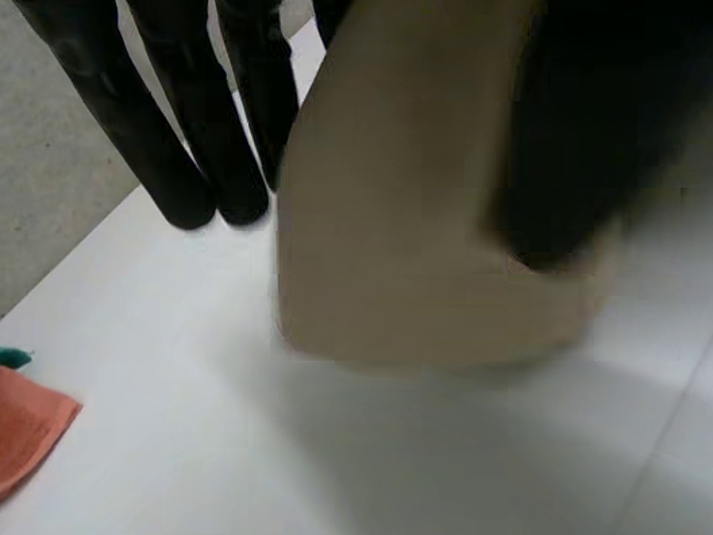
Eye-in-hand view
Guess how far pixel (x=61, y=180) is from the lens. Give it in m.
Around 0.510 m.

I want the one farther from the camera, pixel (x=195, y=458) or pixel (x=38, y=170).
Pixel (x=38, y=170).

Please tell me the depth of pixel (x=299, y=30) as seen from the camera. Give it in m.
Around 0.631 m.

